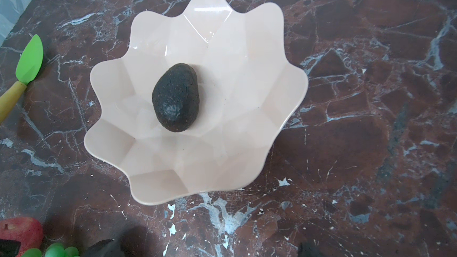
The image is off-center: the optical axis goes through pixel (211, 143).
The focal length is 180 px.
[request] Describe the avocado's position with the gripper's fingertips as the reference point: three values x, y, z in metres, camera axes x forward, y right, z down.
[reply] (0.111, -0.036, -0.104)
